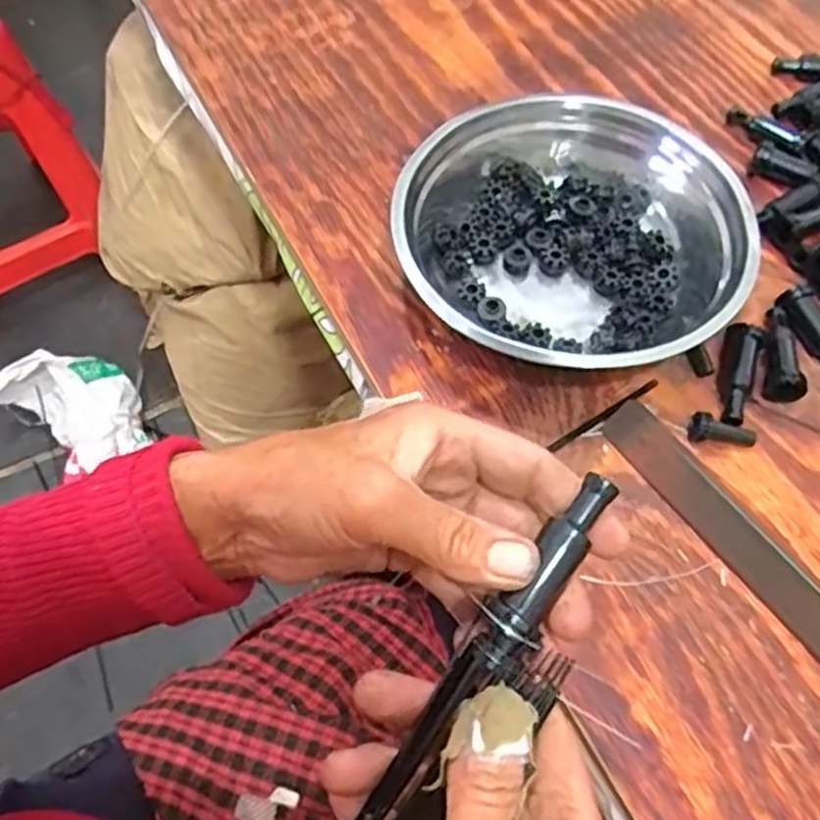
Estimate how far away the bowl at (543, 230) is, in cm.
48.6
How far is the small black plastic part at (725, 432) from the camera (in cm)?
46.0
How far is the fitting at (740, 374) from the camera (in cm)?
47.2
